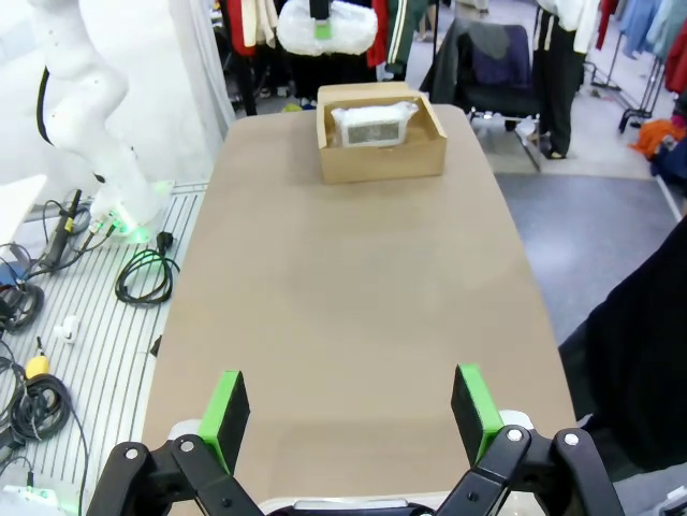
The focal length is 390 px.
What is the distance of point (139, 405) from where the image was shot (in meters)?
0.622

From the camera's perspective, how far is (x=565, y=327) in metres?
1.499

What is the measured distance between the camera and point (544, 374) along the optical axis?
48.4cm

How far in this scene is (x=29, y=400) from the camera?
1.910 feet

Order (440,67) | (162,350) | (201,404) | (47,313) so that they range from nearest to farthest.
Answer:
(201,404), (162,350), (47,313), (440,67)

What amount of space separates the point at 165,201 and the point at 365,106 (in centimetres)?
57.3

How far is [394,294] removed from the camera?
1.932ft

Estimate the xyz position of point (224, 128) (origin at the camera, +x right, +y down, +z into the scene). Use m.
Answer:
(-0.728, -0.841, 2.222)

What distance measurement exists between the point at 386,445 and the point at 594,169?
2.485 metres

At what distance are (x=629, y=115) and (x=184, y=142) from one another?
126.85 inches

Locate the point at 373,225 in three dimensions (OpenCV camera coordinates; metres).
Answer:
(0.051, -0.072, 0.682)

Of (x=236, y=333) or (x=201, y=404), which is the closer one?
(x=201, y=404)

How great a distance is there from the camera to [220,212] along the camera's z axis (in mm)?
731

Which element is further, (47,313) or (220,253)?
(47,313)

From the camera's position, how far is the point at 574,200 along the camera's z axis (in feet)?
6.491

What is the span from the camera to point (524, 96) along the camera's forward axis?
1978 millimetres

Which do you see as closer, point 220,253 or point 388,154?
point 220,253

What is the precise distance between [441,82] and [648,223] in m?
1.516

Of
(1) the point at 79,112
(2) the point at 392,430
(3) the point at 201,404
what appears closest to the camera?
(2) the point at 392,430

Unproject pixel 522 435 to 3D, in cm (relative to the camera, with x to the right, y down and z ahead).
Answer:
(4.8, 4.6, 9.2)

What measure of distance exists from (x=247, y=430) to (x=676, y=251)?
636 mm

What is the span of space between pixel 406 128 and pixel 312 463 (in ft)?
2.407

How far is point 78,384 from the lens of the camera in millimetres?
650
